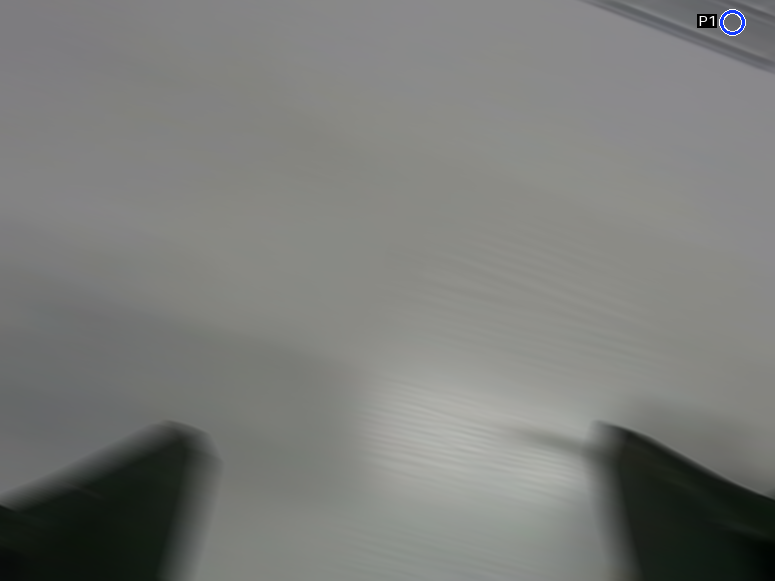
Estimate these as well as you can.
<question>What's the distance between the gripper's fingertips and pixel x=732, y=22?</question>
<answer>0.391 meters</answer>
